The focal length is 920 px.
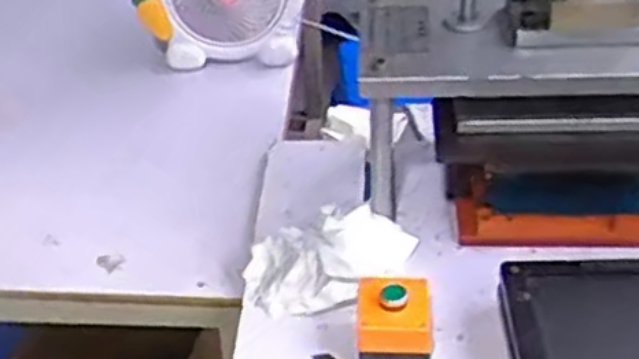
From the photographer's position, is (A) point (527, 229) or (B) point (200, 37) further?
(B) point (200, 37)

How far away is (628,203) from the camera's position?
1.11 meters

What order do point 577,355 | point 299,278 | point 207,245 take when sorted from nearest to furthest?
1. point 577,355
2. point 299,278
3. point 207,245

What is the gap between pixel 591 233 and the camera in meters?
1.07

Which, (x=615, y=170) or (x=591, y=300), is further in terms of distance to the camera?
(x=615, y=170)

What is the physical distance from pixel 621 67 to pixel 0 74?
33.98 inches

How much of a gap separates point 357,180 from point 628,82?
1.269 feet

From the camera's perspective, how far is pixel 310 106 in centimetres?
219.2

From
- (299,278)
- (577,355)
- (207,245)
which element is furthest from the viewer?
(207,245)

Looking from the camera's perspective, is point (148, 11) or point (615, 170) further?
point (148, 11)

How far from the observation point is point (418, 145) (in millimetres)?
1304

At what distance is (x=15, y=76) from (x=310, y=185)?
494 mm

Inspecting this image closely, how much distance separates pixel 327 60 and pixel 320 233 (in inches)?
44.09

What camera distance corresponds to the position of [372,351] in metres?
0.89

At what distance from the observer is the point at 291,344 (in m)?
0.96

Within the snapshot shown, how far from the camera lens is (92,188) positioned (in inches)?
52.51

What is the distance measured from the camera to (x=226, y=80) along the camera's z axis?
4.538ft

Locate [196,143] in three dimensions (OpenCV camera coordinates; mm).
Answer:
(-181, -54, 1352)

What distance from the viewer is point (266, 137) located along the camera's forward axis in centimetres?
135.7

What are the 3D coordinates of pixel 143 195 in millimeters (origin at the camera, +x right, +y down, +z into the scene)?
(-258, 23, 1340)

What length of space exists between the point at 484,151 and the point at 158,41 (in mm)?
600

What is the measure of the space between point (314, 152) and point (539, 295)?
16.01 inches

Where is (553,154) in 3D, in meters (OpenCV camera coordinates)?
(0.261, -0.029, 1.044)
